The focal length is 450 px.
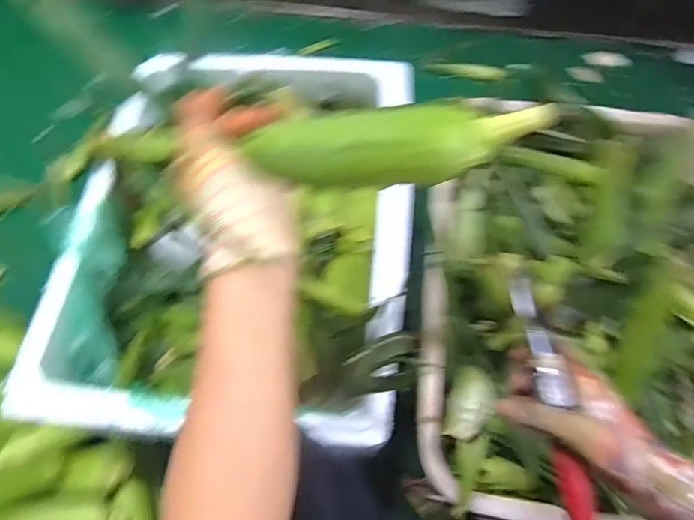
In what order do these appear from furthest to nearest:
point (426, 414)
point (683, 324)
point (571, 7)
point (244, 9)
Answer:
point (571, 7)
point (244, 9)
point (683, 324)
point (426, 414)

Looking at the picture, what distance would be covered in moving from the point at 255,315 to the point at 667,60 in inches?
57.54

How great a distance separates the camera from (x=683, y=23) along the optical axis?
1163 mm

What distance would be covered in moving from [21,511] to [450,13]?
1.449 m

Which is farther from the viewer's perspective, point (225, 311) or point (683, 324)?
point (683, 324)

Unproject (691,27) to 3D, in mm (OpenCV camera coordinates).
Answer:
(876, -592, 1146)

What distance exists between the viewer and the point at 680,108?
1.255 metres

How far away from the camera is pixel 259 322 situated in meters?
0.295

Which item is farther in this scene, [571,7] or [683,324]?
[571,7]

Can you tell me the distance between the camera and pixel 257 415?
284mm

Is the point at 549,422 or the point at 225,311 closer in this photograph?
the point at 225,311

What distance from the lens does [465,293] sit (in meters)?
0.603

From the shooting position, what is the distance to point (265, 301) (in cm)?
29.8

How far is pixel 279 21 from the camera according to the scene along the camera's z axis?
4.433ft

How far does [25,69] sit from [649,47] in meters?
1.839

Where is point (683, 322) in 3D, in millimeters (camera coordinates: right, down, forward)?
(452, 84, 604)

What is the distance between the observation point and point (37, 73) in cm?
138.0

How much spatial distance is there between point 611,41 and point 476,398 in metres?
1.248

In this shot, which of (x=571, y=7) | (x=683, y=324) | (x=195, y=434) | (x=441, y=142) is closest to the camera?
(x=195, y=434)

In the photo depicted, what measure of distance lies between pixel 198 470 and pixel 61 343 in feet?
1.303

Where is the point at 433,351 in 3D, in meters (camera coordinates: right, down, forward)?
(0.107, 0.112, 0.555)

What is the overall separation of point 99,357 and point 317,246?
0.326 metres

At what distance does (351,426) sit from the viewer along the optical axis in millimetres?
489
